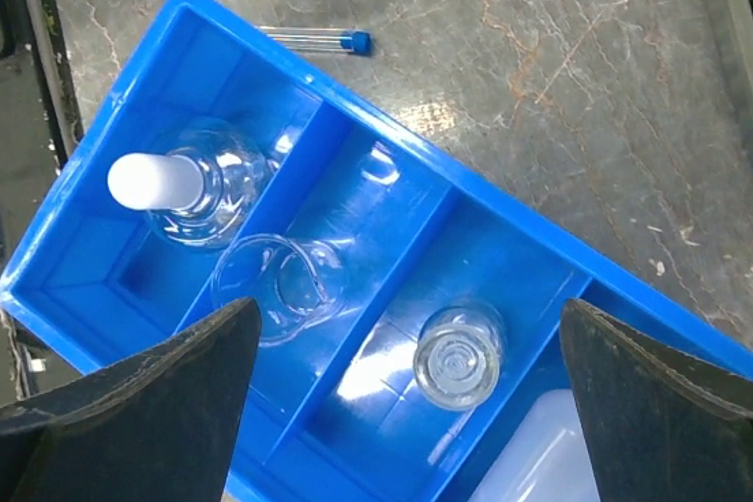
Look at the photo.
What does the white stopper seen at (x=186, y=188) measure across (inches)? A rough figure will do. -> Close to 1 in.
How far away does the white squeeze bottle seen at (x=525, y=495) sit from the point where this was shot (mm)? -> About 267 mm.
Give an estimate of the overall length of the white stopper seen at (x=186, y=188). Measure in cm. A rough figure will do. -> I make the white stopper seen at (x=186, y=188) about 5 cm.
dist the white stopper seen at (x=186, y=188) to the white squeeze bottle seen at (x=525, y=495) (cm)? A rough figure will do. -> Estimated: 23 cm.
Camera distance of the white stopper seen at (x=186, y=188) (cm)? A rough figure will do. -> Somewhere near 27 cm.
